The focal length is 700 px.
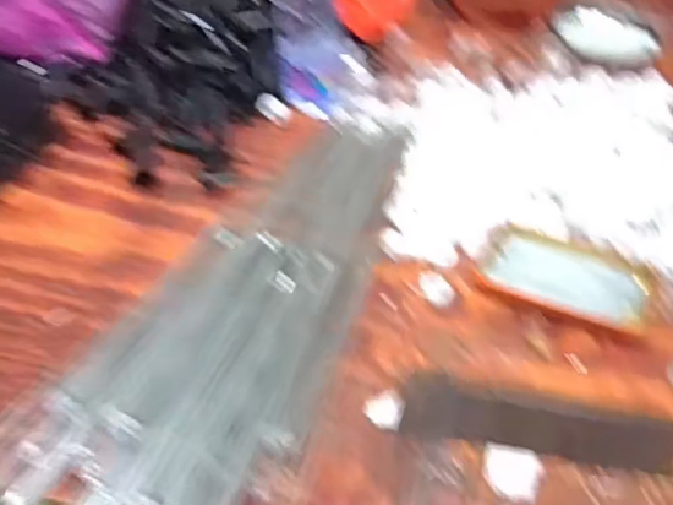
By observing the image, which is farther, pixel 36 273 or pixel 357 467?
pixel 36 273

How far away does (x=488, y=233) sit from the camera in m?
0.60

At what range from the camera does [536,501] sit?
44.6 cm

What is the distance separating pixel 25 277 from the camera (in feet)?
2.05

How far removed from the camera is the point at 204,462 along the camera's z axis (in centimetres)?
46.3

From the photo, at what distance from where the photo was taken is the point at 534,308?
1.827 feet

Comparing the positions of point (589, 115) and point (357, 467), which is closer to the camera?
point (357, 467)

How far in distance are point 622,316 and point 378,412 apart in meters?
0.21

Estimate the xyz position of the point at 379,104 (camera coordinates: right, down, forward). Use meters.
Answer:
(0.048, -0.157, 0.739)

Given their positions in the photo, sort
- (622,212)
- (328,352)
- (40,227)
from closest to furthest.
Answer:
1. (328,352)
2. (622,212)
3. (40,227)

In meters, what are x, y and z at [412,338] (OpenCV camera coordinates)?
(0.061, 0.067, 0.542)

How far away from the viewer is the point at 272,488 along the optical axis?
1.522 feet

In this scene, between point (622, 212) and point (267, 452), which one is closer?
point (267, 452)

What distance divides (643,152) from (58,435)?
529 mm

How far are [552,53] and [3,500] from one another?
0.68m

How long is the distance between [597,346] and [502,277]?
0.10 meters

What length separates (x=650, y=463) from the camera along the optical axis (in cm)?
45.7

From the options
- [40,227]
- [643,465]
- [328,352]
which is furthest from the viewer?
[40,227]

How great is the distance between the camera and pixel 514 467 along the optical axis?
18.35 inches

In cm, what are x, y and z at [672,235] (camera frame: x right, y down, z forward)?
(29.3, -1.4, 57.3)

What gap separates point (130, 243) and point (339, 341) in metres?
0.23

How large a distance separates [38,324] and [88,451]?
149mm

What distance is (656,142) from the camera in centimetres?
64.7
